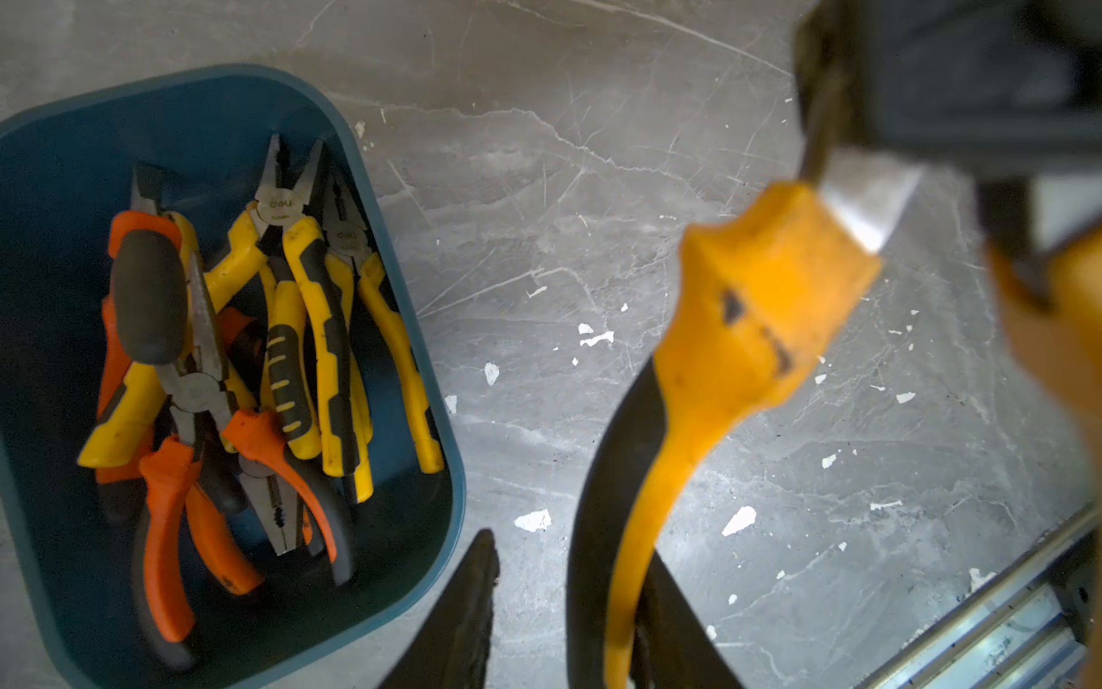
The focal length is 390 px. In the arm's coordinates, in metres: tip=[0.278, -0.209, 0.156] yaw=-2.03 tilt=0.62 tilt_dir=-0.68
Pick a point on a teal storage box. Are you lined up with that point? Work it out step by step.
Teal storage box: at (388, 568)
Where the gripper would land if lowered straight down: (555, 551)
Offset right in the picture ≈ -0.067 m
Offset up in the picture ≈ -0.047 m
Picture right, in the arm's axes = (cos(yaw), sin(yaw)) = (cos(-2.03), sin(-2.03)) = (-0.443, -0.896)
Picture up, in the arm's axes = (-sin(yaw), cos(yaw)) = (0.896, -0.443)
Move = offset right × picture right + offset up × picture up = -0.067 × (-0.443, -0.896) + (-0.047) × (0.896, -0.443) = (-0.012, 0.081) m
Target = tip + move = (0.278, -0.209) + (-0.012, 0.081) = (0.266, -0.128) m
Distance to move = √((-0.012)² + 0.081²) = 0.082 m
Lined up (within 0.02 m)? 0.082 ≥ 0.02, so no
